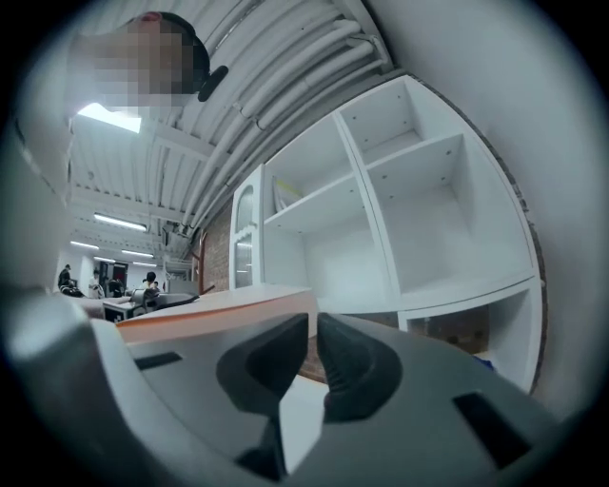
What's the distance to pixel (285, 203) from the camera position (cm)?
Looks like 59.8 cm.
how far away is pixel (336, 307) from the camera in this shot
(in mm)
It's about 307 mm away.
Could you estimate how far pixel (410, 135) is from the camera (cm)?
It's about 44.6 cm away.
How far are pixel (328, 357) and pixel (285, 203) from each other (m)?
Roughly 0.581 m.
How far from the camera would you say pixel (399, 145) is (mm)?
Around 478 mm.
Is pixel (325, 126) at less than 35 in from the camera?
yes
